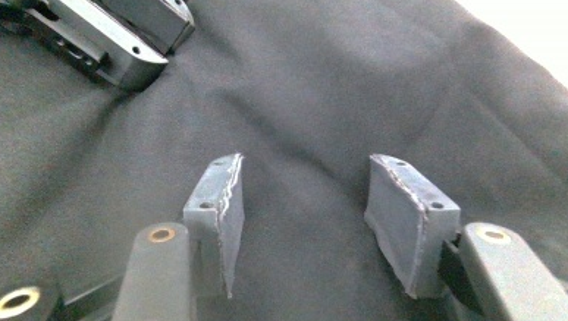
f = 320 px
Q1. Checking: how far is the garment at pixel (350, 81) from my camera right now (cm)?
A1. 15.4 cm

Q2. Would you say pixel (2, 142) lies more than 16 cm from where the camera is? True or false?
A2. False

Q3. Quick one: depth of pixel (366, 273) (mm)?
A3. 104 mm

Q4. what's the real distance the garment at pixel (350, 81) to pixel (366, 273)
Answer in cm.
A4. 9.0 cm

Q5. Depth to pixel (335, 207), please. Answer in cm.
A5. 12.7 cm

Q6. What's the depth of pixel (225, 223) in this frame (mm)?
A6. 78 mm

